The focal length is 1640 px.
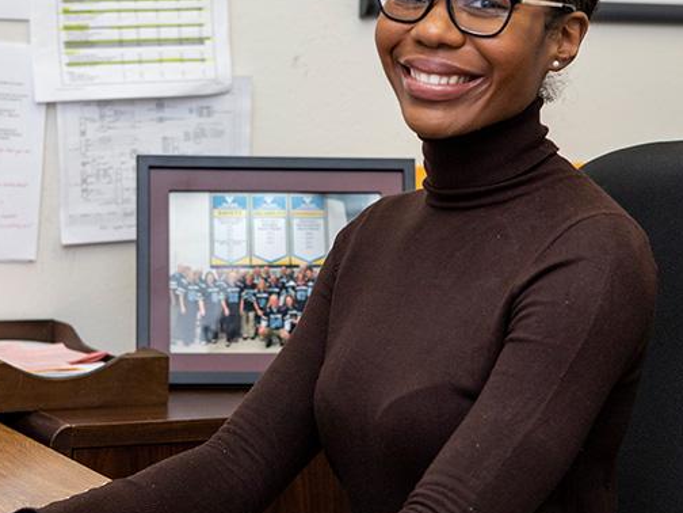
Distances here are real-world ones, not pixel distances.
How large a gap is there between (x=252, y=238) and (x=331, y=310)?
0.62 m

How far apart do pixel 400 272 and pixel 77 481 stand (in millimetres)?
370

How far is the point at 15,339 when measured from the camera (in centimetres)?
221

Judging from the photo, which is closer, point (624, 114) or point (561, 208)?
point (561, 208)

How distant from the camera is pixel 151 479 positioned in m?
1.41

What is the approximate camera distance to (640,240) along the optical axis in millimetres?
1366

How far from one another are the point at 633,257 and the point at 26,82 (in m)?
1.10

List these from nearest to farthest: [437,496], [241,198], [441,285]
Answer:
[437,496]
[441,285]
[241,198]

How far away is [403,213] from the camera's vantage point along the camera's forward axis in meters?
1.58

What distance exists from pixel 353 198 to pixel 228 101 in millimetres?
238

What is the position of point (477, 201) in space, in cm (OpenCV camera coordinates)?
(12, -5, 148)

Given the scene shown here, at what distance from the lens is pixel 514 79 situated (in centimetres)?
147

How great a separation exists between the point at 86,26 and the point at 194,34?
0.15 metres

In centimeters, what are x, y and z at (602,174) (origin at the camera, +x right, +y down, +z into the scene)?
(26, -8, 162)

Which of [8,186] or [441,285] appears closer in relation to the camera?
[441,285]

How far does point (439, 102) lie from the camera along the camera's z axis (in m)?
1.48

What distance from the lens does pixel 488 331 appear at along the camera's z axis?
4.46 feet

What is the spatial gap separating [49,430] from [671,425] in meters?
0.72

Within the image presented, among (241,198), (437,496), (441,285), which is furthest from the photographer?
(241,198)

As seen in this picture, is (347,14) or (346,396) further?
(347,14)

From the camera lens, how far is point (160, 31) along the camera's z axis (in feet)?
7.43

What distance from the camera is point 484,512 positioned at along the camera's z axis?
122 centimetres

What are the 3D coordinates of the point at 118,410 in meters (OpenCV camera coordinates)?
(-0.26, 0.18, 1.93)
